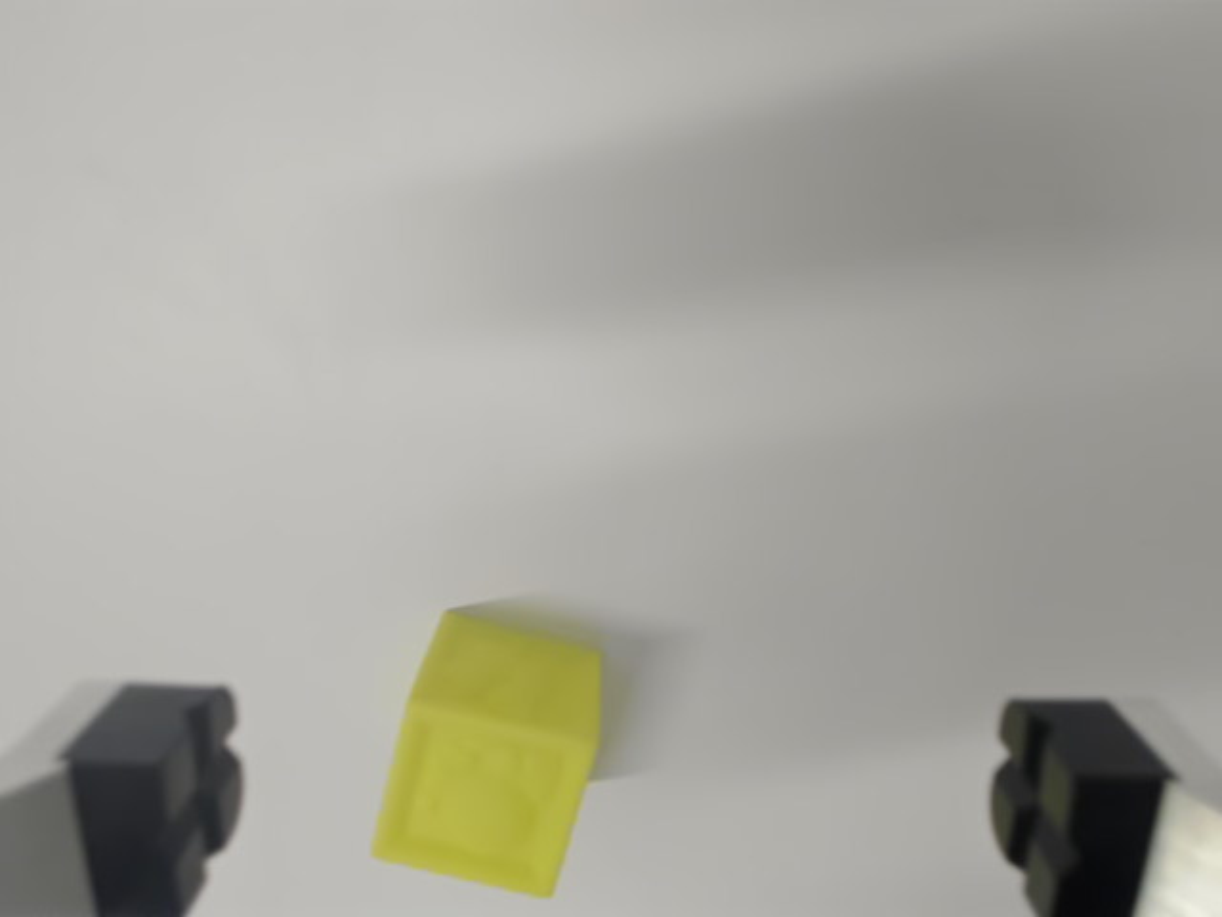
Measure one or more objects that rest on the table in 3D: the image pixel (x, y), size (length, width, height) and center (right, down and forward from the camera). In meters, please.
yellow cube block: [497, 749], [0.056, 0.054, 0.054], [-0.035, 0.088, 0.301] m

